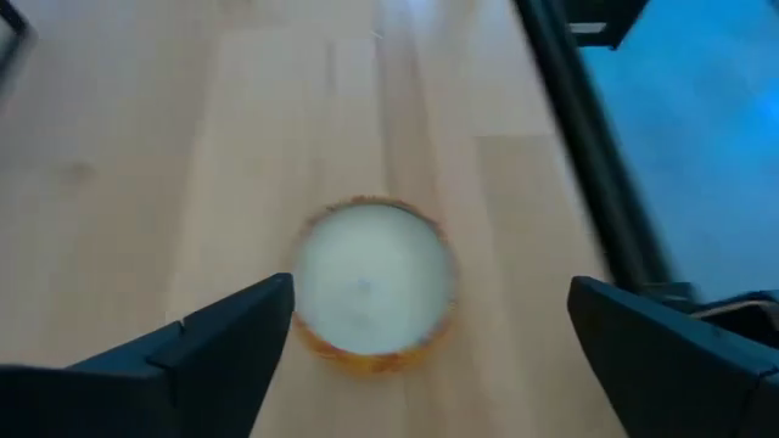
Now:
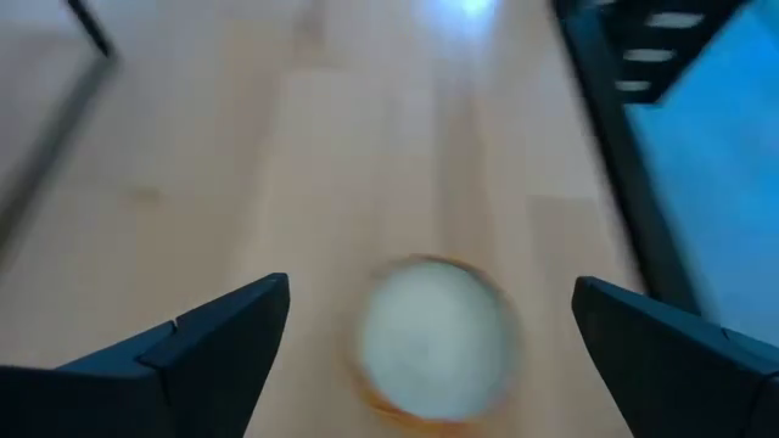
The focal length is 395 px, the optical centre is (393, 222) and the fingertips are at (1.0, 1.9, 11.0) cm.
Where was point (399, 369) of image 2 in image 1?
[338, 313]
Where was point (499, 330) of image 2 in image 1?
[439, 262]
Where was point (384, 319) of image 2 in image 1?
[319, 266]
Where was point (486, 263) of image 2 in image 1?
[428, 199]
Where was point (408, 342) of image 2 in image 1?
[346, 285]
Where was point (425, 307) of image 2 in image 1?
[362, 248]
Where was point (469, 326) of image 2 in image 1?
[407, 263]
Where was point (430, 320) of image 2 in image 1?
[367, 261]
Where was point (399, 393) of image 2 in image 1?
[338, 335]
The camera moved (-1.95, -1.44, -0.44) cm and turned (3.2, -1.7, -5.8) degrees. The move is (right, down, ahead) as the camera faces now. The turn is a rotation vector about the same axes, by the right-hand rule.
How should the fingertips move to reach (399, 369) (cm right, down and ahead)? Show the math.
Same point in image 1: (338, 313)
Lens distortion: small
Without the rotation = (338, 313) rotated by (-3.2, 1.7, 5.8) degrees = (339, 331)
Parallax in x = 339 − 399 = -60 px
Pixels from centre = 339 − 393 = -54 px
Depth = (focal length × move right − pixels from centre × move ahead) ÷ parallax = (395 × (-1.95) − (-54) × (-0.44)) ÷ (-60) = (-770.25 − 23.76) ÷ (-60) = -794.01 ÷ (-60) = 13.2 cm
Right of the camera = (x − centre x) × depth ÷ focal length = (399 − 393) × 13.2 ÷ 395 = 0.2 cm
Down from the camera = (y − centre y) × depth ÷ focal length = (369 − 222) × 13.2 ÷ 395 = 4.9 cm
From the fingertips = (right, down, depth) − fingertips = (0.2, 4.9, 13.2) − (1.0, 1.9, 11.0) = (-0.8, 3.0, 2.2) cm
Would the fingertips close on that exact spot? no
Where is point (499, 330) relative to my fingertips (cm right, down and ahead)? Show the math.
Same point in image 1: (439, 262)
Lens distortion: small
Without the rotation = (439, 262) rotated by (-3.2, 1.7, 5.8) degrees = (446, 290)
Parallax in x = 446 − 499 = -53 px
Pixels from centre = 446 − 393 = 53 px
Depth = (focal length × move right − pixels from centre × move ahead) ÷ parallax = (395 × (-1.95) − 53 × (-0.44)) ÷ (-53) = (-770.25 − (-23.32)) ÷ (-53) = -746.93 ÷ (-53) = 14.1 cm
Right of the camera = (x − centre x) × depth ÷ focal length = (499 − 393) × 14.1 ÷ 395 = 3.8 cm
Down from the camera = (y − centre y) × depth ÷ focal length = (330 − 222) × 14.1 ÷ 395 = 3.9 cm
From the fingertips = (right, down, depth) − fingertips = (3.8, 3.9, 14.1) − (1.0, 1.9, 11.0) = (2.8, 2.0, 3.1) cm
Would the fingertips close on that exact spot? no
